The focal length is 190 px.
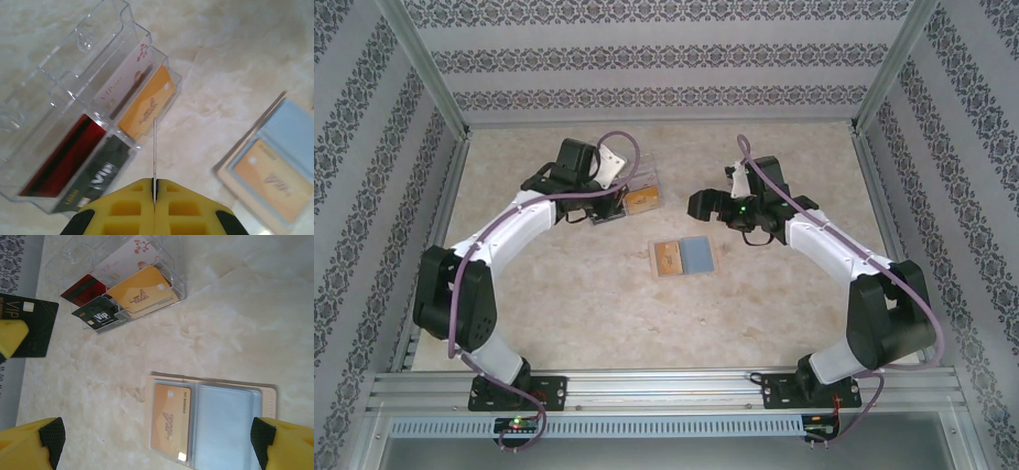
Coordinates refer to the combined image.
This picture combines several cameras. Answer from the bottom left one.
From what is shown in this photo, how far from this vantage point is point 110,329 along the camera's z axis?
34.5 centimetres

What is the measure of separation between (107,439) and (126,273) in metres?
0.267

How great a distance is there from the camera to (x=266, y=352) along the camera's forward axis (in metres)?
0.189

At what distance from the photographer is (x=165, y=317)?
0.272 m

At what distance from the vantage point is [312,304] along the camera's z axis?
0.170m

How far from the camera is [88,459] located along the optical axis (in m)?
0.353

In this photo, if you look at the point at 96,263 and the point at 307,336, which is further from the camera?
the point at 96,263

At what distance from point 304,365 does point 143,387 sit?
19.5cm

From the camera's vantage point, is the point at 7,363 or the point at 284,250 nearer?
the point at 284,250

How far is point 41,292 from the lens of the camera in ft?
1.895

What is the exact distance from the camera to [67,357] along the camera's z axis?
0.439 m

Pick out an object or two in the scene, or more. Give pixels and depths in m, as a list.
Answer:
- orange card [169,423]: 0.243 m
- card holder [230,421]: 0.199 m

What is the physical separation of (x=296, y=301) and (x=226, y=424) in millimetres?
138

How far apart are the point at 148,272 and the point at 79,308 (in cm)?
16.2

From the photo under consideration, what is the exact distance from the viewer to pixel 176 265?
26.7 centimetres

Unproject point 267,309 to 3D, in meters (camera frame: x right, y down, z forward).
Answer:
(0.111, -0.045, 0.192)

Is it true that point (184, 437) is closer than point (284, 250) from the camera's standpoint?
No

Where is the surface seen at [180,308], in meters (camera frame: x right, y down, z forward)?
(0.031, -0.062, 0.259)
